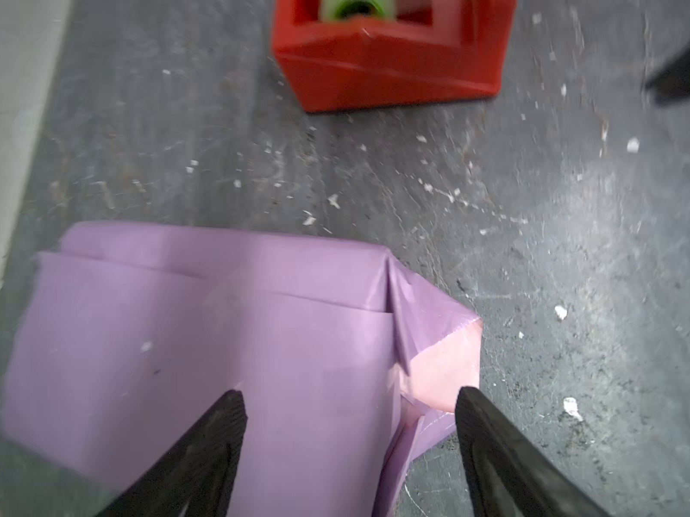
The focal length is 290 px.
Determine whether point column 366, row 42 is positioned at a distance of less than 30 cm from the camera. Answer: yes
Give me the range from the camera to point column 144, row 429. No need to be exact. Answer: ~15 cm
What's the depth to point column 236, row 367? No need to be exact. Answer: ~14 cm
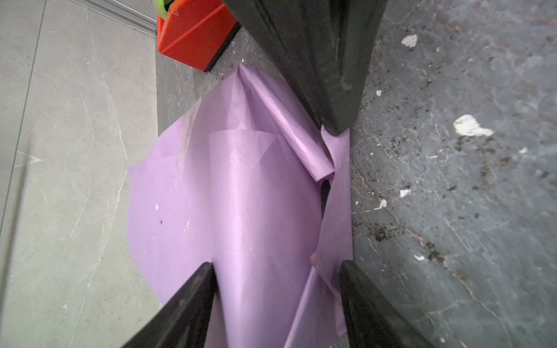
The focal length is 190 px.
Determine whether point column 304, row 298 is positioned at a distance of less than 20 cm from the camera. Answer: yes
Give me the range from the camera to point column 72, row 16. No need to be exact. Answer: ~51 cm
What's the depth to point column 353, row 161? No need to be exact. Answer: ~12 cm
